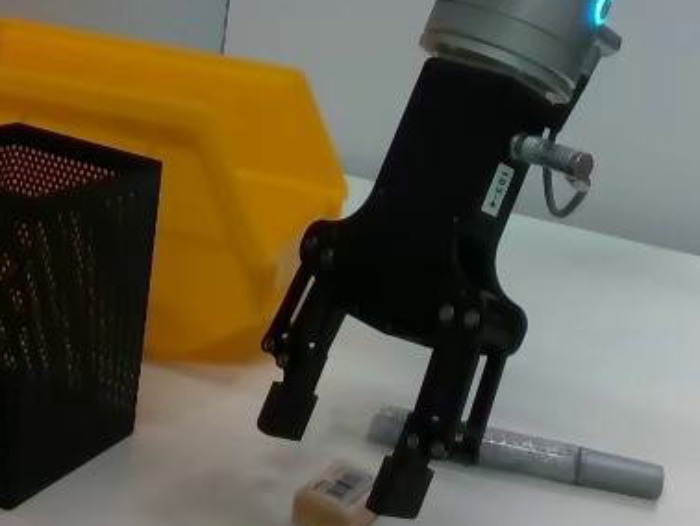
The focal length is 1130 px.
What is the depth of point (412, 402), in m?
0.500
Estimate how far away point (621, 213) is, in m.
0.856
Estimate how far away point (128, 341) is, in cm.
42.1
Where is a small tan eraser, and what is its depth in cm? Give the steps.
Position in the image: (334, 502)
Endpoints: (302, 487), (375, 519)
Apparent size = sqrt((375 - 302)^2 + (519 - 487)^2) = 80 px
Real size ≈ 2.8 cm
Depth = focal length * real size / apparent size = 1130 * 2.8 / 80 = 39.5 cm
